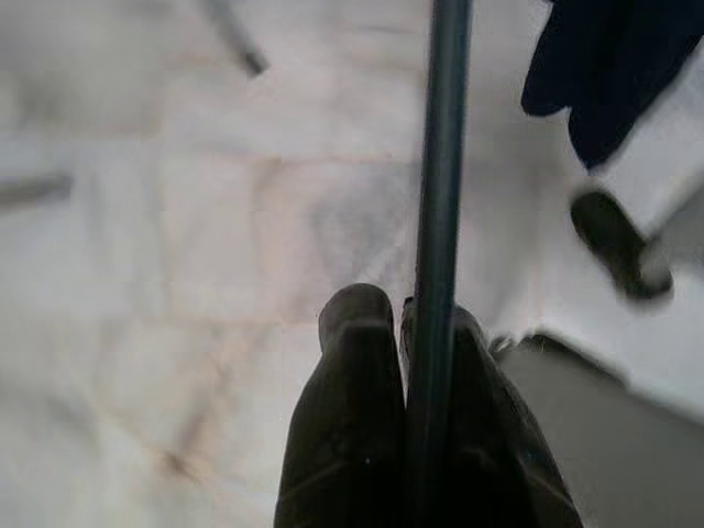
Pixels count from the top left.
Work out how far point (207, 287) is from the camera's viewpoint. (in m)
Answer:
Around 0.69 m.
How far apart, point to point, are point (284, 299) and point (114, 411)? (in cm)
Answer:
33 cm or so.
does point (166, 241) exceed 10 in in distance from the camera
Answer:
Yes.
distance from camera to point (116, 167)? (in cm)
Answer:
Maybe 76 cm.
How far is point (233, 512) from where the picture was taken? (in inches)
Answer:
Somewhere near 27 in.
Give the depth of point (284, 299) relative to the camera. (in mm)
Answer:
677 mm or so.
